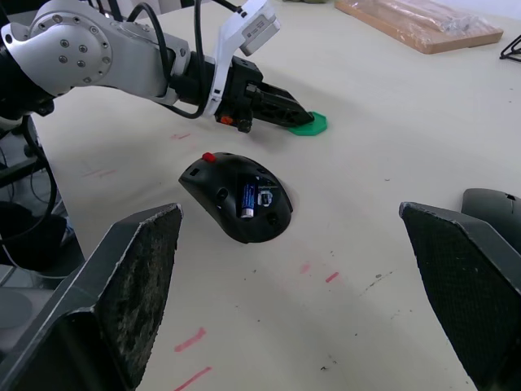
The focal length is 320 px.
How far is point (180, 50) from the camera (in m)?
0.265
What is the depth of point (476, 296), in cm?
6.7
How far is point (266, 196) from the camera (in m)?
0.245
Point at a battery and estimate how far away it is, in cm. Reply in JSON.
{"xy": [248, 191], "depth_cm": 24.4}
